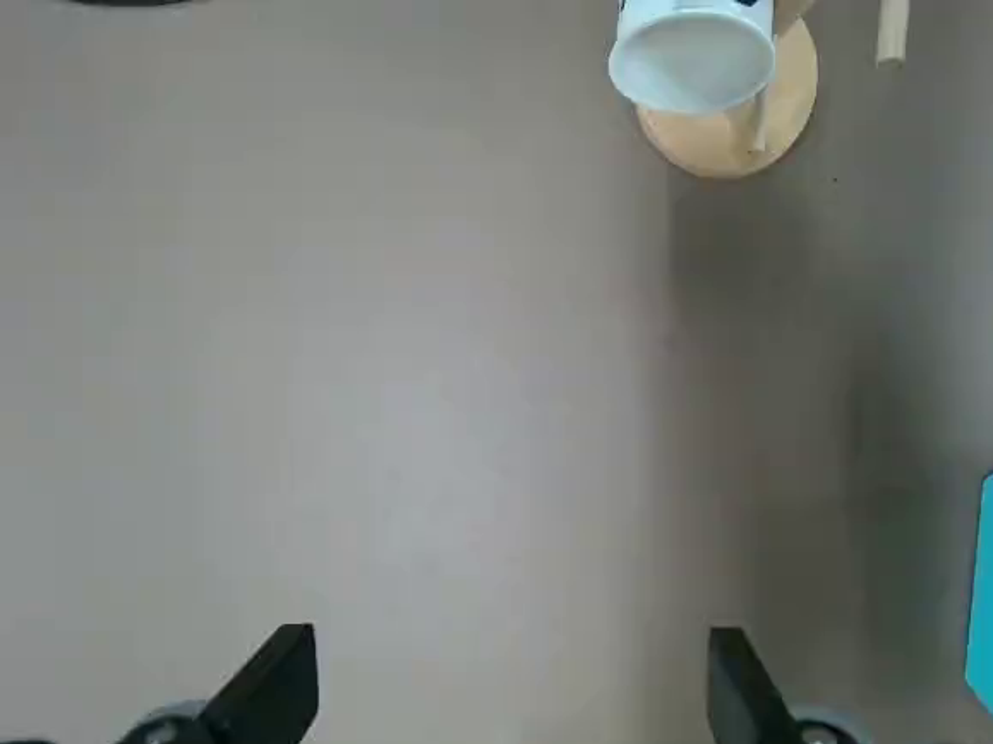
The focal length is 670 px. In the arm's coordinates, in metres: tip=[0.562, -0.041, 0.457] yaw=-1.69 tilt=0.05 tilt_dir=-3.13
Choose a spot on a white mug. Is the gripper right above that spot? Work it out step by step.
White mug: pixel (688, 55)
Going straight down, the gripper lands at: (547, 389)
Error right in the picture: about 0.082 m
Error up in the picture: about 0.209 m
Picture right, in the arm's axes = (cos(yaw), sin(yaw)) = (cos(-1.69), sin(-1.69)) = (-0.119, -0.993)
Picture up, in the arm's axes = (-sin(yaw), cos(yaw)) = (0.993, -0.119)
Move = error right * picture right + error up * picture up = 0.082 * (-0.119, -0.993) + 0.209 * (0.993, -0.119) = (0.198, -0.106) m
Target = tip + move = (0.562, -0.041) + (0.198, -0.106) = (0.760, -0.147) m
Distance to move = sqrt(0.198^2 + (-0.106)^2) = 0.225 m
Lined up (within 0.02 m)? 0.225 >= 0.02, so no
